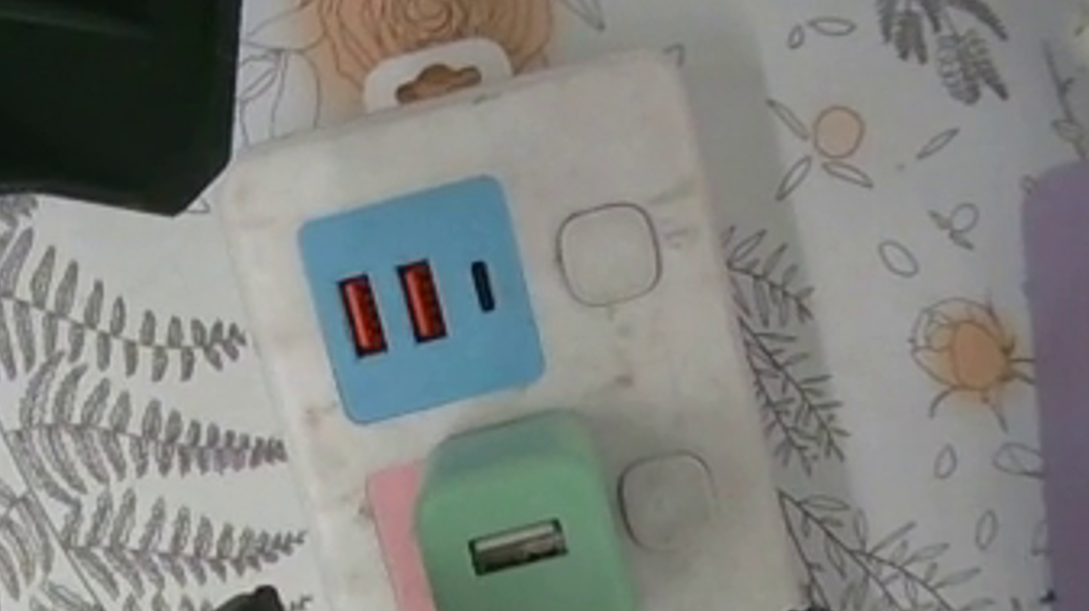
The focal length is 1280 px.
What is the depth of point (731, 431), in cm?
21.1
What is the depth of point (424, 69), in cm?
22.5
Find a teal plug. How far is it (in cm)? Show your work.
Pixel: (518, 538)
Endpoints: (438, 610), (626, 563)
Apparent span = √((626 - 438)² + (610 - 563)²) = 194 px
True span ≈ 2.5 cm
Distance from the camera = focal length × true span / apparent span = 1280 × 2.5 / 194 = 16.5 cm
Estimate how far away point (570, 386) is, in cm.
20.9
